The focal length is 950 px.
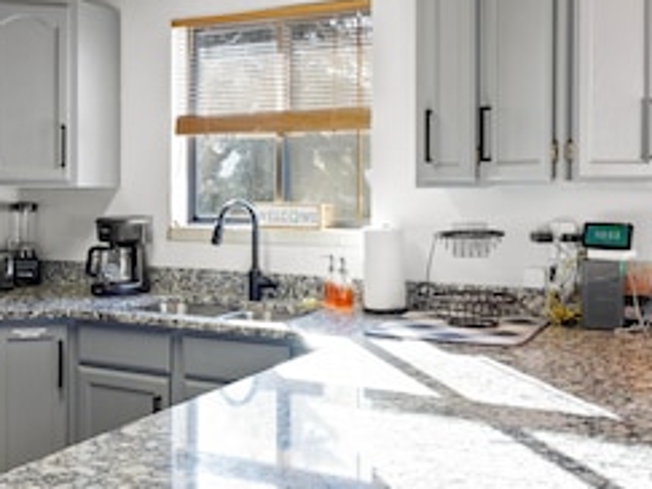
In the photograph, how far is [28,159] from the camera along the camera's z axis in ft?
12.3

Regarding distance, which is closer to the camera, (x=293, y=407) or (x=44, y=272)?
(x=293, y=407)

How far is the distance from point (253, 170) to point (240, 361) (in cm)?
106

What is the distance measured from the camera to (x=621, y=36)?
2915 mm

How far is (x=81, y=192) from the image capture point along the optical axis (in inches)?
164

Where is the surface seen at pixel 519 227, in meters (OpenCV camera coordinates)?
(0.66, -0.06, 3.45)

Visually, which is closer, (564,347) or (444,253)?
(564,347)

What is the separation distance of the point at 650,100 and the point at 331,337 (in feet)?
3.78

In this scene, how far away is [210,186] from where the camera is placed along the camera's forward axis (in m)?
4.04

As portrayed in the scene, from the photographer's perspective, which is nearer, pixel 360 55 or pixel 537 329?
pixel 537 329

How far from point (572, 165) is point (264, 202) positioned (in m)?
1.35

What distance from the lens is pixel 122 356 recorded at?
332cm

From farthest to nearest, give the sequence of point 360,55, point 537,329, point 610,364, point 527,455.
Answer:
point 360,55, point 537,329, point 610,364, point 527,455

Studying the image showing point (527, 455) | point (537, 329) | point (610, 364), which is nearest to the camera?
point (527, 455)

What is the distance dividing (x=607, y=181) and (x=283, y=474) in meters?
2.02

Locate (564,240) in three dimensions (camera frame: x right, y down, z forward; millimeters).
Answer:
(775, -17, 3317)

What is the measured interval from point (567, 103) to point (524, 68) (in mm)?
173

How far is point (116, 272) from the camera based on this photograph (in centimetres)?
383

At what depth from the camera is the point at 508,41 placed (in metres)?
3.07

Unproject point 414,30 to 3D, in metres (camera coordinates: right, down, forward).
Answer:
(0.31, -0.79, 3.56)

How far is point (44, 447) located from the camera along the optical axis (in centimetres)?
341

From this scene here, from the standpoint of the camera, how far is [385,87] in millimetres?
3627

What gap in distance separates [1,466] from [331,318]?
131 centimetres
